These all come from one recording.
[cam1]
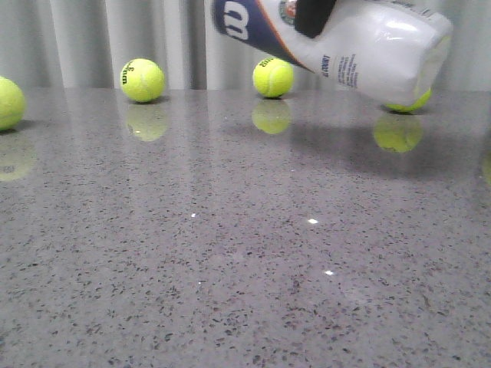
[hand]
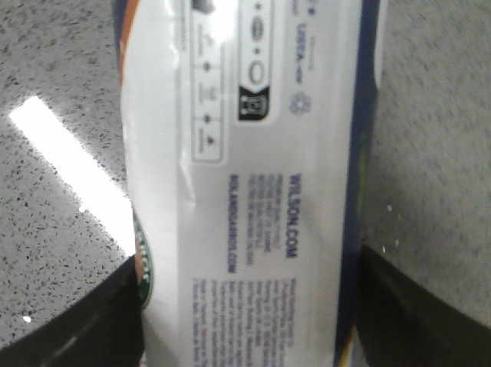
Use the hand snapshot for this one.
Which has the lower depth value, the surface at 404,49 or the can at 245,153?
The can at 245,153.
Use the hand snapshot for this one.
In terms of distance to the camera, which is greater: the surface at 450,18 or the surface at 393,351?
The surface at 450,18.
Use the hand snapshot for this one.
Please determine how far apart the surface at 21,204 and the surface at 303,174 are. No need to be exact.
21 cm.
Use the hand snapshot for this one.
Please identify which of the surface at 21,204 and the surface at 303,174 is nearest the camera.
The surface at 303,174.
